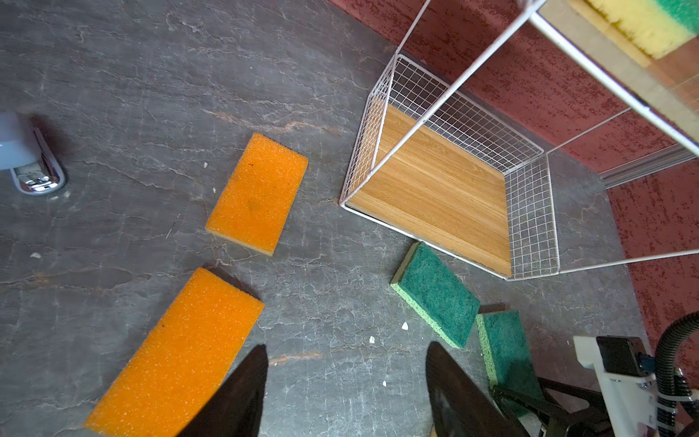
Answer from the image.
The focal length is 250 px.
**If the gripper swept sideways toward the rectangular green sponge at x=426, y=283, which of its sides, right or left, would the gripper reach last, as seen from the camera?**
right

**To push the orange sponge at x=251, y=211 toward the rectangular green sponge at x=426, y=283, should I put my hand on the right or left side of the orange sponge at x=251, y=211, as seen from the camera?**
left

